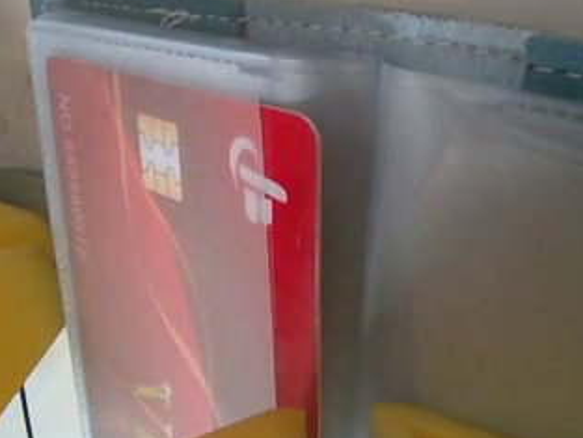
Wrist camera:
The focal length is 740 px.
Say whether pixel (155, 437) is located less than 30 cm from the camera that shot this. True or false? True
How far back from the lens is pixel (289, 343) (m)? Roughly 0.091 m from the viewpoint.
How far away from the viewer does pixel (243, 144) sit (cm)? Looks like 8.5 cm.
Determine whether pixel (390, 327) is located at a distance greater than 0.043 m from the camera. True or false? True
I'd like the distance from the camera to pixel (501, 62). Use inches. Roughly 2.9 in.
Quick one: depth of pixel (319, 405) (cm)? About 9.3 cm from the camera.
